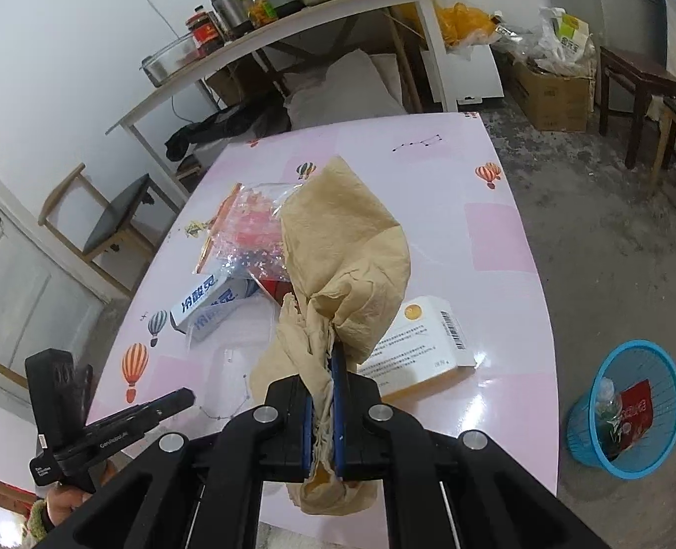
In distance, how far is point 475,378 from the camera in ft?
0.72

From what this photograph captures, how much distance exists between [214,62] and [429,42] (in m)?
0.57

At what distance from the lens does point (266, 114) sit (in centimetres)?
106.7

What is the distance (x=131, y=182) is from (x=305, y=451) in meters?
1.78

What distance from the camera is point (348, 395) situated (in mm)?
89

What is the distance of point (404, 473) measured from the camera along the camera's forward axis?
5.6 cm

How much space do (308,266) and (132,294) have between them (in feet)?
5.40

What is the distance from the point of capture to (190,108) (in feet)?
4.52

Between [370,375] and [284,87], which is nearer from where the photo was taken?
[370,375]

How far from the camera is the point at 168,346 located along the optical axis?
362 millimetres

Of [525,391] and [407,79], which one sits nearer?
[525,391]

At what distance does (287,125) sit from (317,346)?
3.917ft

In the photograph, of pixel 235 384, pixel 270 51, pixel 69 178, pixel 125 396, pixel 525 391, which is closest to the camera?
pixel 525 391

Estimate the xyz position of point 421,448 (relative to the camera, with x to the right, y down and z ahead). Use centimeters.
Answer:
(2.1, 4.3, 6.6)

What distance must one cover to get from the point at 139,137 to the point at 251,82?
817mm

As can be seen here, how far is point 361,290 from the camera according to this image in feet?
0.36

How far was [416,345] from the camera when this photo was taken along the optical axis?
22.2cm

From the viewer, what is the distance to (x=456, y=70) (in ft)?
3.80

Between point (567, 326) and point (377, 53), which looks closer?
point (567, 326)

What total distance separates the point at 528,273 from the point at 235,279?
31.5cm

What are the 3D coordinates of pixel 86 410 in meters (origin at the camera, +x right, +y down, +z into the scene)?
(-0.527, 0.286, 0.432)

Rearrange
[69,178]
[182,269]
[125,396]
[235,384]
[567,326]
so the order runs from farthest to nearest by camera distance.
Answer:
[69,178], [567,326], [182,269], [125,396], [235,384]

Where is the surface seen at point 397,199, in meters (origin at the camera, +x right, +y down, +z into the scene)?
(0.076, -0.094, 0.373)
